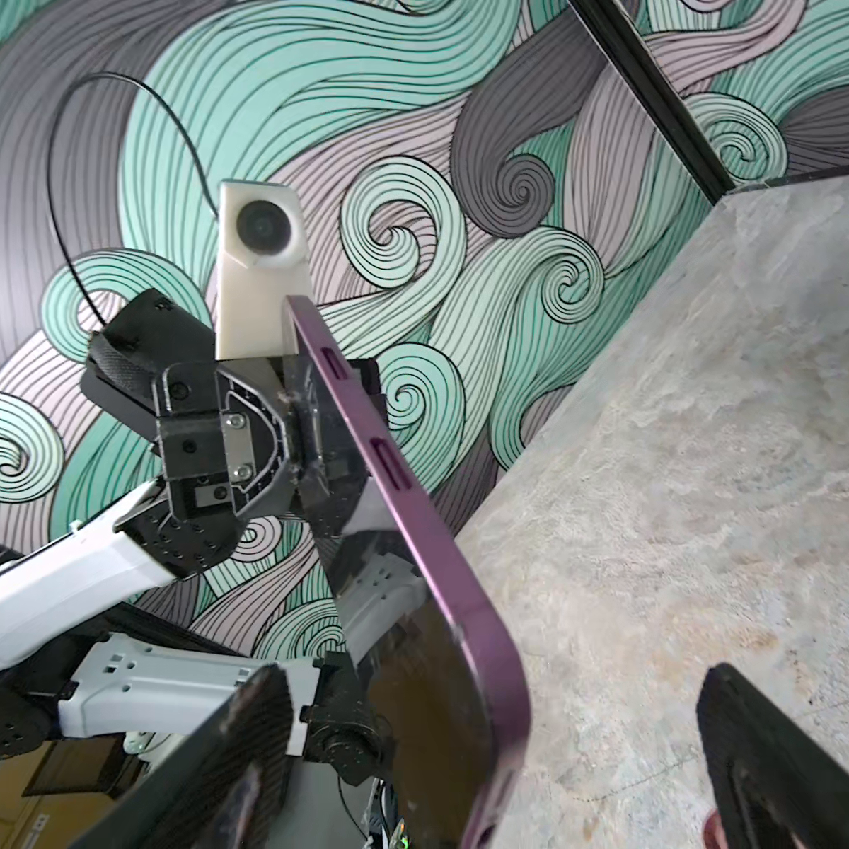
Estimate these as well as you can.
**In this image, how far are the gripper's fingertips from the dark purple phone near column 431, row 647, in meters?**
0.023

